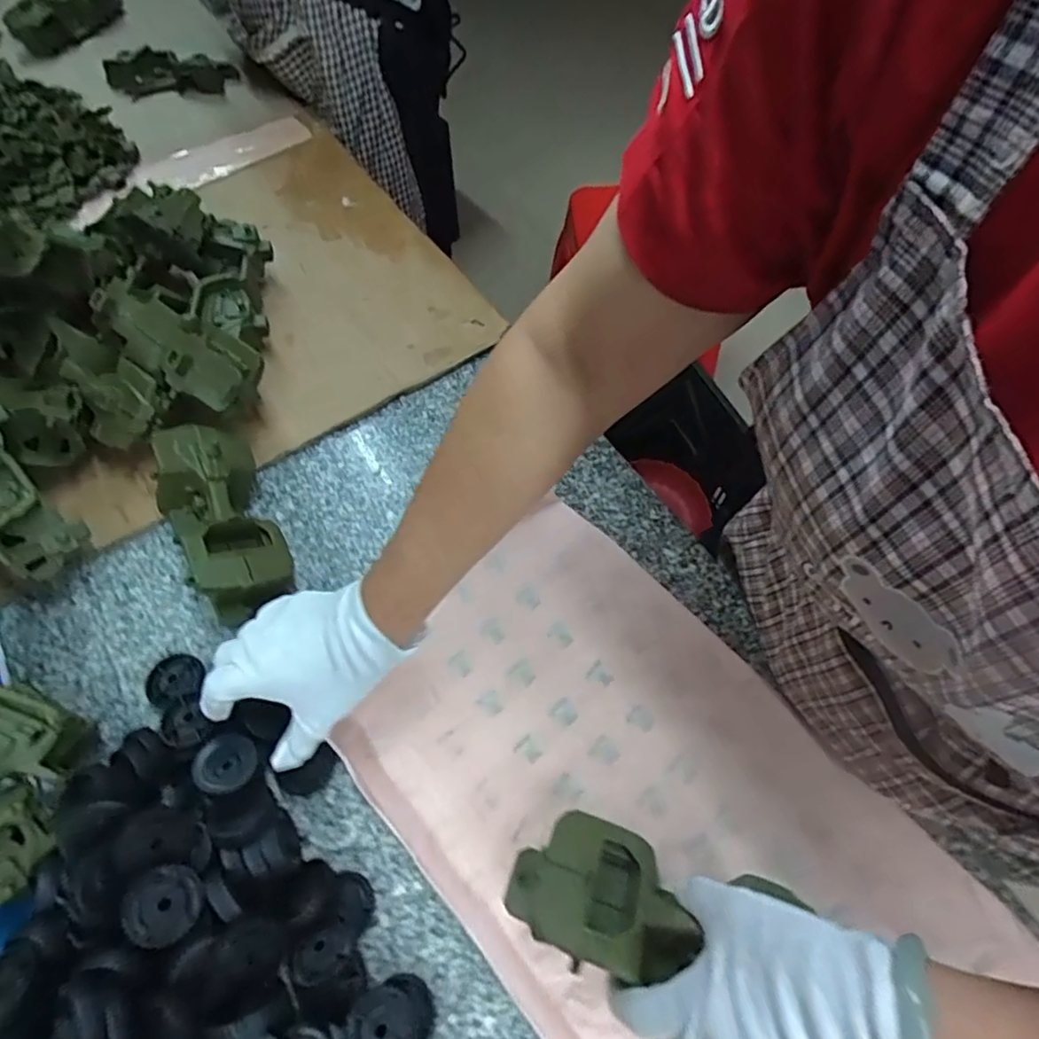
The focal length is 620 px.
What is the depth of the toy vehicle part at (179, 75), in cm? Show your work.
Opposite edges: (106, 77), (239, 70)
Physical size ~ 19.7 cm
Size in the image = sqrt((239 - 106)**2 + (77 - 70)**2) = 133 px
Depth = focal length * physical size / size in the image = 620 * 19.7 / 133 = 91.8 cm
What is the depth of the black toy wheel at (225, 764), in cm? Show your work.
Opposite edges: (191, 764), (260, 764)
Physical size ~ 4.9 cm
Size in the image = 260 - 191 = 69 px
Depth = focal length * physical size / size in the image = 620 * 4.9 / 69 = 44.0 cm
